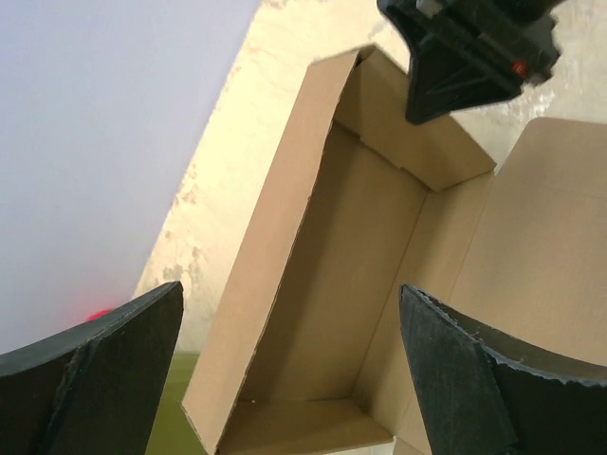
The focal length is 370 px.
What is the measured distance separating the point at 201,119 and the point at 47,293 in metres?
0.347

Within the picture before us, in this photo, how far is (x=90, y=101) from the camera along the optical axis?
1.596 ft

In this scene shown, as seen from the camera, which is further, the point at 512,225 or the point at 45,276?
the point at 45,276

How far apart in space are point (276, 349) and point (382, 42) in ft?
1.263

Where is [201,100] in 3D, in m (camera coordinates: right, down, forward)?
(-0.176, -0.213, 0.599)

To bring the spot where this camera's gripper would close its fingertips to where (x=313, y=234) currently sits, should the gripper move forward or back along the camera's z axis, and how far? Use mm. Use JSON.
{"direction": "forward", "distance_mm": 156}

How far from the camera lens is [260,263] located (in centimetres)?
23.9

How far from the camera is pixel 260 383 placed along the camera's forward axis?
301 millimetres

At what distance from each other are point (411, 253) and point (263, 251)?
0.604ft

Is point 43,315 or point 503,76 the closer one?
point 503,76

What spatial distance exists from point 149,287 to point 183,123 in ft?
0.884

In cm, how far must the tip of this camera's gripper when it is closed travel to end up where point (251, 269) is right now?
10.1

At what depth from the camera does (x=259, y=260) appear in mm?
240

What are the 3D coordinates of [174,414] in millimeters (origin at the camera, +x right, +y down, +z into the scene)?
(-128, 174, 347)

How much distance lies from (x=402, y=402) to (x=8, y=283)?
0.513m

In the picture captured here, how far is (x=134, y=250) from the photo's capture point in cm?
59.6

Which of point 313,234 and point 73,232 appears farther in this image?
point 73,232

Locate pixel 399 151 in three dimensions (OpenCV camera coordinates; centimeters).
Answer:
(7.7, -6.8, 31.6)

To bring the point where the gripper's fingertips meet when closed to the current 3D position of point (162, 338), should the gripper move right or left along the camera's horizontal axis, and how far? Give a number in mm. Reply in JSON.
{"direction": "left", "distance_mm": 42}

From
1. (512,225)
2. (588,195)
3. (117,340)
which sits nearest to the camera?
(117,340)

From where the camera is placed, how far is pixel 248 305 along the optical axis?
0.233 meters

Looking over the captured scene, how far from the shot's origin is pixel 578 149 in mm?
282

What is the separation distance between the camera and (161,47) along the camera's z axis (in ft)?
1.741

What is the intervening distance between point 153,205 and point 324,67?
443 mm

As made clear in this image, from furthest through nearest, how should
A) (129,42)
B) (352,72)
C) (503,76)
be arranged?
1. (129,42)
2. (352,72)
3. (503,76)

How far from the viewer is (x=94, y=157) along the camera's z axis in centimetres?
51.2

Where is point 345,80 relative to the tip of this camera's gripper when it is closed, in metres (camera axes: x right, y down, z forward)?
(0.030, -0.115, 0.073)
